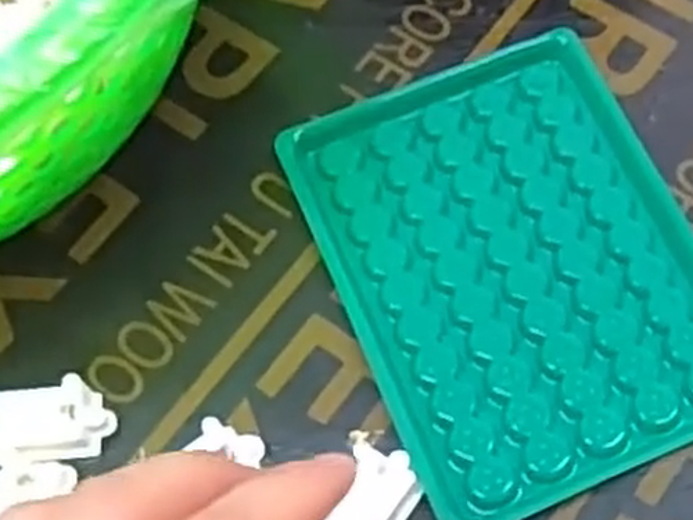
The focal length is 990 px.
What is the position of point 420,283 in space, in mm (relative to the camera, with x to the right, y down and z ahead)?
(20, 6, 271)

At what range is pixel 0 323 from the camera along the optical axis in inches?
11.38

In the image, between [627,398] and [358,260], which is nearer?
[627,398]

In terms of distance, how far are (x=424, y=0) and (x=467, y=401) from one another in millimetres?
133

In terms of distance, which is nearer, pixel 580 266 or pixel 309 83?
pixel 580 266

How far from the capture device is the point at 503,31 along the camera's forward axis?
30.9 cm

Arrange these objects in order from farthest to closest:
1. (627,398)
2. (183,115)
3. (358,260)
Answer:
(183,115) > (358,260) > (627,398)

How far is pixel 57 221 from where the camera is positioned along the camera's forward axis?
300 millimetres

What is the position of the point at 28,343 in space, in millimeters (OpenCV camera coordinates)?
(-85, 23, 288)

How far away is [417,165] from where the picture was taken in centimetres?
28.8

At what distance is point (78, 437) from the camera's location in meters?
0.258

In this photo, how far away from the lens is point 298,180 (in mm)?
288

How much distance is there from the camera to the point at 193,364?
0.899ft

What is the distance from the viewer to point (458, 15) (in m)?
0.314

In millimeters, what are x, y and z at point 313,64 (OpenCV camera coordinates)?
(-9, -58, 313)

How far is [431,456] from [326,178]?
0.088m

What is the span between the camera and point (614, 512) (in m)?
0.240

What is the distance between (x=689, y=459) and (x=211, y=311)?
5.28 inches

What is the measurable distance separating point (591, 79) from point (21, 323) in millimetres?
173

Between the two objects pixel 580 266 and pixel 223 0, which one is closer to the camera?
pixel 580 266

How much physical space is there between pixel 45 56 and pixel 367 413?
4.51 inches

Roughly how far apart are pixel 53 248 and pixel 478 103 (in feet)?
0.417

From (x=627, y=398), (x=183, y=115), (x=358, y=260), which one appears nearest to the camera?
(x=627, y=398)
